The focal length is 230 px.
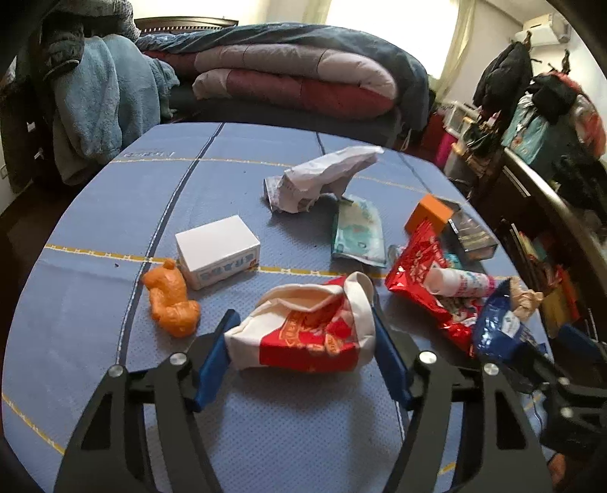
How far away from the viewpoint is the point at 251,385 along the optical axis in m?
0.108

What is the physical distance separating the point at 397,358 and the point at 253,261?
0.365 ft

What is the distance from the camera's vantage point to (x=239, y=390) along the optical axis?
0.342 ft

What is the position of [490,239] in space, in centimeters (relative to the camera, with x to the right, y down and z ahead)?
(20.8, -1.4, 19.9)

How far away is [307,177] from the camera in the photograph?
0.173 m

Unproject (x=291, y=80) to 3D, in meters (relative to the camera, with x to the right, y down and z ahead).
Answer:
(-0.030, -0.403, 0.439)

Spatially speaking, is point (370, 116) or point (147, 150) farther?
point (370, 116)

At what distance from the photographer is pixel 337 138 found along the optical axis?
1.245 feet

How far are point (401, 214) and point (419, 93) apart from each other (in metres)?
0.369

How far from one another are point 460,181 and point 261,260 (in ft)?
7.105

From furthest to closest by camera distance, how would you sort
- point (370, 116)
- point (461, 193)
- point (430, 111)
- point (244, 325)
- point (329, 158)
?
1. point (430, 111)
2. point (461, 193)
3. point (370, 116)
4. point (329, 158)
5. point (244, 325)

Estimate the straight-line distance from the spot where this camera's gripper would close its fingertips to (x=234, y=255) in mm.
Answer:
55

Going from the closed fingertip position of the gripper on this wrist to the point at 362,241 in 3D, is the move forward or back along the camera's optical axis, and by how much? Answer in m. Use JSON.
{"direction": "forward", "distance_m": 0.046}

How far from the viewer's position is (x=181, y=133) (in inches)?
11.81

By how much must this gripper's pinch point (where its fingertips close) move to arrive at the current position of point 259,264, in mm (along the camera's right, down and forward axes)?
(-31, -26, 32)

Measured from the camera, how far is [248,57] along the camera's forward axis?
42.5cm

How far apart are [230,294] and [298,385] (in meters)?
0.070

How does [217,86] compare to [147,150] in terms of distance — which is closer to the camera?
[147,150]

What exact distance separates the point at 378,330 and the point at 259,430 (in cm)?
7.9

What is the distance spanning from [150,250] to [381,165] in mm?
330

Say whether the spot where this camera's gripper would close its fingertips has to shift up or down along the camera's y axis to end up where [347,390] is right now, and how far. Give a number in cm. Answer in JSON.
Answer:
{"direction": "down", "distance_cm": 4.4}

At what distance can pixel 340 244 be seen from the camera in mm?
172

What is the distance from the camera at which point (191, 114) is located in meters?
0.562

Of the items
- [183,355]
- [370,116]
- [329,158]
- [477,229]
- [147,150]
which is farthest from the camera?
[370,116]

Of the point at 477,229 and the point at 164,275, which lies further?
the point at 477,229

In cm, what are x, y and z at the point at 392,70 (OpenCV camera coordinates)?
(19.3, -39.6, 36.7)

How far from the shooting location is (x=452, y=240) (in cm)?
21.2
